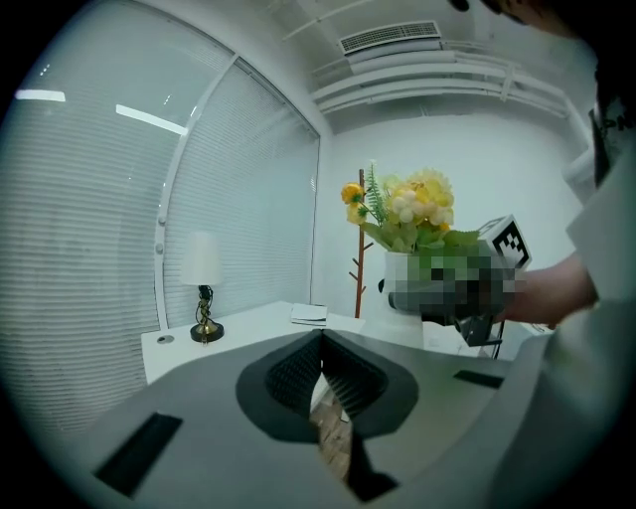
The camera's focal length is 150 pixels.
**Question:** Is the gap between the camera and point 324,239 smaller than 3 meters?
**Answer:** yes

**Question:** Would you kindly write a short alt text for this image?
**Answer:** Wrist-camera view of a gripper near a white vase of yellow flowers, with a small lamp in the background.

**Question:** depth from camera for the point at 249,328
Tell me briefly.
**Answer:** 0.540 meters from the camera.

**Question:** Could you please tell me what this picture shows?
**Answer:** It shows a fisheye view over a grey and black gripper, with yellow flowers in a white vase, a person's arm, a white-shaded lamp and a wooden coat stand in a bright room.

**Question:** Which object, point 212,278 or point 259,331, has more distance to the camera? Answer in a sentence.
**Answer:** Point 259,331, it's more distant.

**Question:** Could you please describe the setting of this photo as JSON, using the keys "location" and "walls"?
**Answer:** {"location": "indoor room", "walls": "white wall and glass panels with blinds"}

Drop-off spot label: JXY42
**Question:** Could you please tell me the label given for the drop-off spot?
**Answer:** It is JXY42.

